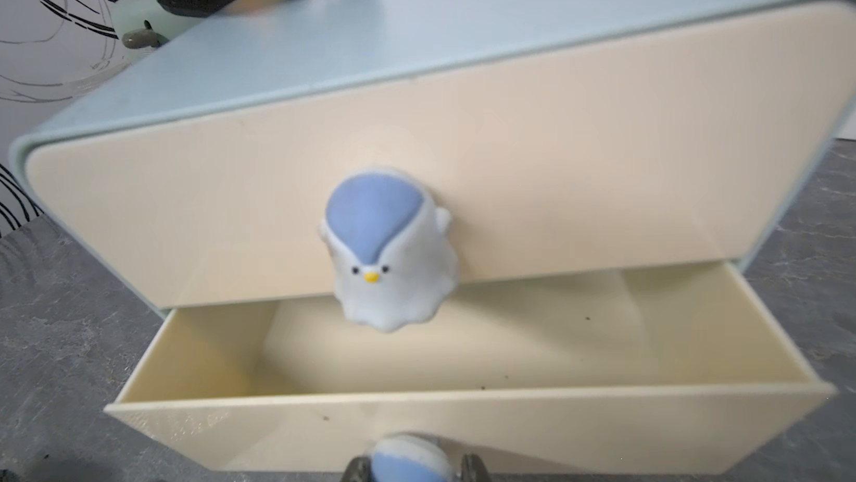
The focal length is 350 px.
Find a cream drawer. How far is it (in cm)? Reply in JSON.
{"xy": [655, 393], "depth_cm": 7.2}
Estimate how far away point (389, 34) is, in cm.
7.6
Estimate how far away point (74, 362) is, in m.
0.263
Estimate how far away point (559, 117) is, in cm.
6.6
